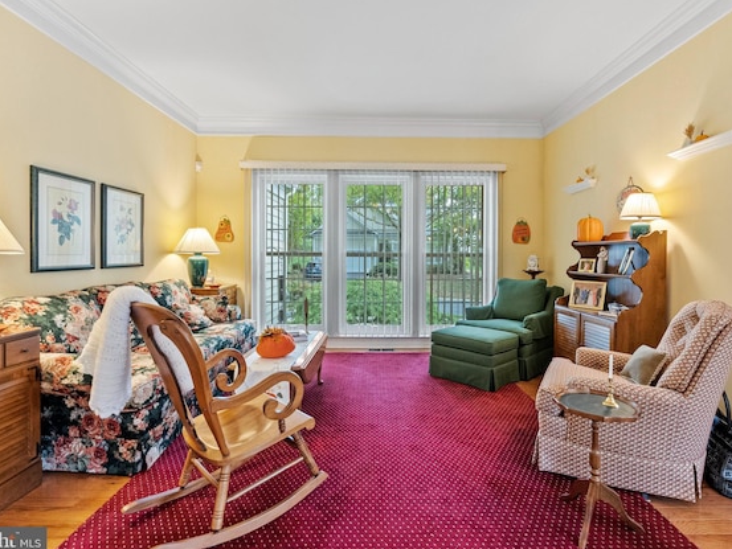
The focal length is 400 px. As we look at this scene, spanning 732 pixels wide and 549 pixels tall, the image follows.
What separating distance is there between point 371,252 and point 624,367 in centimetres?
306

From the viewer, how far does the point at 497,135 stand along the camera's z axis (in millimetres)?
4829

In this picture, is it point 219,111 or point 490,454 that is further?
point 219,111

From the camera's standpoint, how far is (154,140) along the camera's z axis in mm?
4065

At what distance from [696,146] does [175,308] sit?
4090 millimetres

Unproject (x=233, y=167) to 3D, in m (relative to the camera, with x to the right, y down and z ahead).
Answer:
(-1.61, -1.31, 4.93)

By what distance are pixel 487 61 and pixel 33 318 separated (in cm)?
372

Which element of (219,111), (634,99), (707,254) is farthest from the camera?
(219,111)

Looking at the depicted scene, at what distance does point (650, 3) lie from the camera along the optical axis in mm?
2506

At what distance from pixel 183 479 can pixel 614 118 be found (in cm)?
417

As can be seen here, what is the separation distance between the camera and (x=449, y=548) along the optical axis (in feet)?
5.43

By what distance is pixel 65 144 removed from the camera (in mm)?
2965

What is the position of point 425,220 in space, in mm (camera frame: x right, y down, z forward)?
(740, -669, 4900)

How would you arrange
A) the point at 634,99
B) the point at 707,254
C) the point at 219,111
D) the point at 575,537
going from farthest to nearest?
the point at 219,111
the point at 634,99
the point at 707,254
the point at 575,537

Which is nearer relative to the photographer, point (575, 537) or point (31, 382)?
point (575, 537)

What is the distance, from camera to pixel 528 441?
2.58m

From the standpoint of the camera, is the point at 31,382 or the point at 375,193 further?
the point at 375,193

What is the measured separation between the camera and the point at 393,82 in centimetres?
375

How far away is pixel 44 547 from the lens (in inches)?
66.2

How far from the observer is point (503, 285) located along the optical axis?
176 inches

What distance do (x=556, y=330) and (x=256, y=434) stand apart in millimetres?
2924

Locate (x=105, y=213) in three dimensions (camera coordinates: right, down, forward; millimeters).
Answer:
(-2153, -504, 3379)

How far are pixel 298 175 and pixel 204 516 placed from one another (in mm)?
3796
